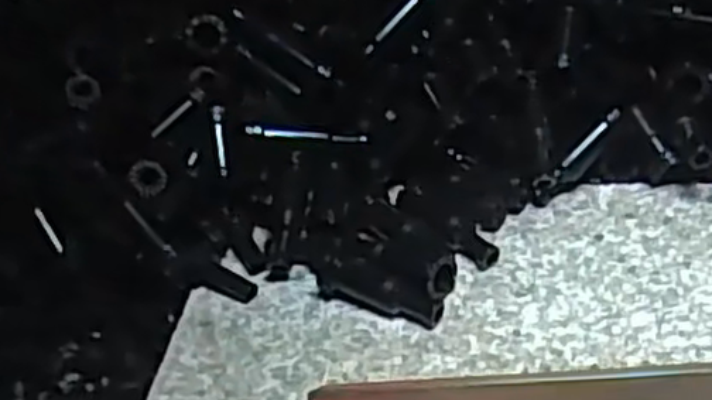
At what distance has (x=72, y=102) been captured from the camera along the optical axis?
595mm

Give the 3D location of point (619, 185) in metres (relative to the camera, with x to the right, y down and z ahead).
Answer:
(0.152, -0.009, 0.550)

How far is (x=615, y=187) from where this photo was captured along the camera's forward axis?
55.0 cm

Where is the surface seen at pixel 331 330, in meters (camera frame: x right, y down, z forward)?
(-0.011, 0.065, 0.497)

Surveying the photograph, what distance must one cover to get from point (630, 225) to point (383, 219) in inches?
5.36

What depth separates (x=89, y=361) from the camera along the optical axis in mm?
526

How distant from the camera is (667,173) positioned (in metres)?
0.536

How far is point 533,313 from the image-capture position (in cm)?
48.3

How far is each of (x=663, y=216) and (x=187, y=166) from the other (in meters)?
0.266

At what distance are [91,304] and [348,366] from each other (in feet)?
0.479

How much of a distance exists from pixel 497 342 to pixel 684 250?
11.7 cm

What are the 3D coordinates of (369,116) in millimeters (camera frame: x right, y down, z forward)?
(9, -47, 568)

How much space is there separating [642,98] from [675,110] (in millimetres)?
22

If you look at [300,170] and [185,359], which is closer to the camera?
[185,359]

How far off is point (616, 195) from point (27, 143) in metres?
0.325

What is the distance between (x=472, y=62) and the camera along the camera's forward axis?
565mm

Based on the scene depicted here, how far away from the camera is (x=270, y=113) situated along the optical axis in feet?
1.879

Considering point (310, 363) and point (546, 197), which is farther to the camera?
point (546, 197)

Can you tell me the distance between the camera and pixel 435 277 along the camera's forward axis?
1.607 feet

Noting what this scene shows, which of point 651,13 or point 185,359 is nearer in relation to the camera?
point 185,359

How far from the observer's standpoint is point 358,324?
0.498 m
